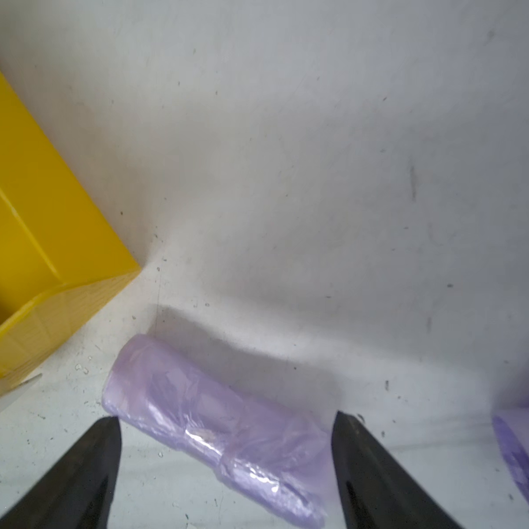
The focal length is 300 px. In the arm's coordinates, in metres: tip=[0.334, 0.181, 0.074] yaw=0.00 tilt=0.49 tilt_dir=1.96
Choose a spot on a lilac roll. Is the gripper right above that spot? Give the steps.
Lilac roll: pixel (263, 445)
Where the gripper would land: (249, 372)
Error right in the picture ~ 0.010 m
Error up in the picture ~ -0.016 m
Picture right, in the arm's axes = (cos(yaw), sin(yaw)) = (cos(0.00), sin(0.00)) = (1.000, 0.000)
Picture up, in the arm's axes = (-sin(yaw), cos(yaw)) = (0.000, 1.000)
Move = error right * picture right + error up * picture up = 0.010 * (1.000, 0.000) + (-0.016) * (0.000, 1.000) = (0.010, -0.016) m
New position = tip + move = (0.334, 0.181) + (0.010, -0.016) = (0.344, 0.165) m
Distance to move = sqrt(0.010**2 + (-0.016)**2) = 0.019 m
Lined up (within 0.02 m)? 0.019 < 0.02, so yes
